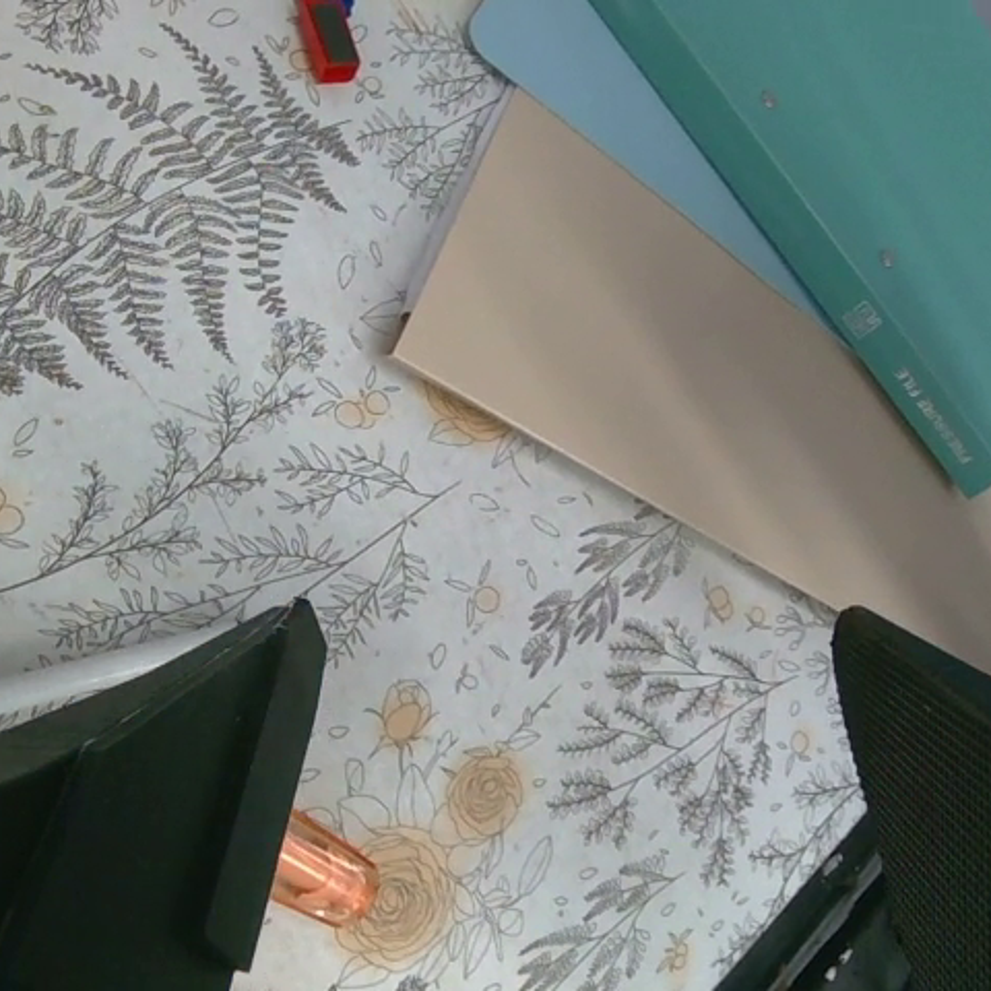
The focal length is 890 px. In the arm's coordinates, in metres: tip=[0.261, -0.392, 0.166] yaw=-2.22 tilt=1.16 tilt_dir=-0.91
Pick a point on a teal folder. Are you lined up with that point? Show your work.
Teal folder: pixel (892, 155)
Where the gripper would land if lowered vertically: (333, 654)
Gap right in the picture ~ 0.239 m
Gap up in the picture ~ 0.236 m
Picture right, in the arm's axes = (cos(yaw), sin(yaw)) = (cos(-2.22), sin(-2.22)) = (-0.605, -0.797)
Picture up, in the arm's axes = (-sin(yaw), cos(yaw)) = (0.797, -0.605)
Move = gap right * picture right + gap up * picture up = 0.239 * (-0.605, -0.797) + 0.236 * (0.797, -0.605) = (0.043, -0.333) m
New position = tip + move = (0.261, -0.392) + (0.043, -0.333) = (0.304, -0.725) m
Length of the move = sqrt(0.043**2 + (-0.333)**2) = 0.336 m
Lined up (within 0.02 m)? 0.336 >= 0.02, so no
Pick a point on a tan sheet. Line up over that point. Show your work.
Tan sheet: pixel (595, 325)
Where the gripper would land if lowered vertically: (333, 654)
Gap right in the picture ~ 0.085 m
Gap up in the picture ~ 0.122 m
Picture right, in the arm's axes = (cos(yaw), sin(yaw)) = (cos(-2.22), sin(-2.22)) = (-0.605, -0.797)
Picture up, in the arm's axes = (-sin(yaw), cos(yaw)) = (0.797, -0.605)
Move = gap right * picture right + gap up * picture up = 0.085 * (-0.605, -0.797) + 0.122 * (0.797, -0.605) = (0.046, -0.142) m
New position = tip + move = (0.261, -0.392) + (0.046, -0.142) = (0.307, -0.534) m
Length of the move = sqrt(0.046**2 + (-0.142)**2) = 0.149 m
Lined up before the move (within 0.02 m)? 0.149 >= 0.02, so no
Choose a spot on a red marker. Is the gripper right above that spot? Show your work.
Red marker: pixel (339, 60)
Where the gripper would land if lowered vertically: (333, 654)
Gap right in the picture ~ -0.014 m
Gap up in the picture ~ 0.198 m
Picture right, in the arm's axes = (cos(yaw), sin(yaw)) = (cos(-2.22), sin(-2.22)) = (-0.605, -0.797)
Picture up, in the arm's axes = (-sin(yaw), cos(yaw)) = (0.797, -0.605)
Move = gap right * picture right + gap up * picture up = -0.014 * (-0.605, -0.797) + 0.198 * (0.797, -0.605) = (0.166, -0.109) m
New position = tip + move = (0.261, -0.392) + (0.166, -0.109) = (0.427, -0.501) m
Length of the move = sqrt(0.166**2 + (-0.109)**2) = 0.199 m
Lined up (within 0.02 m)? 0.199 >= 0.02, so no
